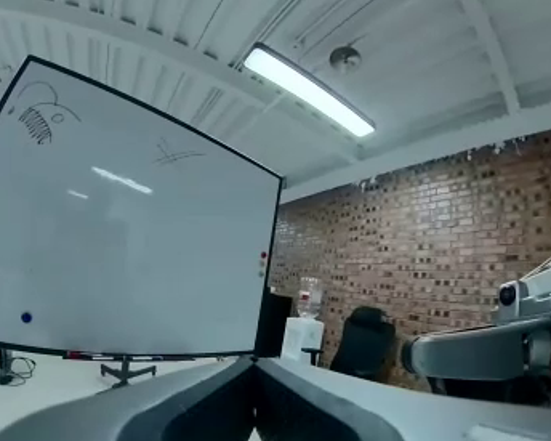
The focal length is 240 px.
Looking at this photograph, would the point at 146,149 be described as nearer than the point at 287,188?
Yes

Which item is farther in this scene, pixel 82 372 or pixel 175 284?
pixel 82 372

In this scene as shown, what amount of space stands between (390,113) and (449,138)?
0.619 m

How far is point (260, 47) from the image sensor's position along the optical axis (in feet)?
4.382

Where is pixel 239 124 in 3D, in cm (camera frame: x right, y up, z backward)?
(-41.7, 115.7, -280.1)

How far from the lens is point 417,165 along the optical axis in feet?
7.375

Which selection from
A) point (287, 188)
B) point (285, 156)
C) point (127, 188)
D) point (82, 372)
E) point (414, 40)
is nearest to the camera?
point (127, 188)

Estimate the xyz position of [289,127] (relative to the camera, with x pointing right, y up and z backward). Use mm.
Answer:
(167, 1090, -2777)

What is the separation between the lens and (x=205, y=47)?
1.770 meters

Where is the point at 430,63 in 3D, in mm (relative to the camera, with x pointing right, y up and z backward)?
(1226, 1250, -1603)

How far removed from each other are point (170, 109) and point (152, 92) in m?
0.324

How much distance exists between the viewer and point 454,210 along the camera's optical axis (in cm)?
185.3

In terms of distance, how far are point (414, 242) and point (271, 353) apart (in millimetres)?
1925

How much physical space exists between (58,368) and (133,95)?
2.953 meters

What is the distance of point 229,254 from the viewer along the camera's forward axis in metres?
1.009

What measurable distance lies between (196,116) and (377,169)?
2174mm

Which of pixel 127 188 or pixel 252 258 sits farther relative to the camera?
pixel 252 258

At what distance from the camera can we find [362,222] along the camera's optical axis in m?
2.613

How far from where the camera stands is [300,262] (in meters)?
3.261

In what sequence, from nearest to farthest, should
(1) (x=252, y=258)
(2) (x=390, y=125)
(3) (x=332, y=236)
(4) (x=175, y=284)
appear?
(4) (x=175, y=284)
(1) (x=252, y=258)
(2) (x=390, y=125)
(3) (x=332, y=236)

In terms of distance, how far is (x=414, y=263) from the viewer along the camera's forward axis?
6.628ft

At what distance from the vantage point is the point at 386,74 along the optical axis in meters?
1.823

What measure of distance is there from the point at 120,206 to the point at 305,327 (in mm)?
2095
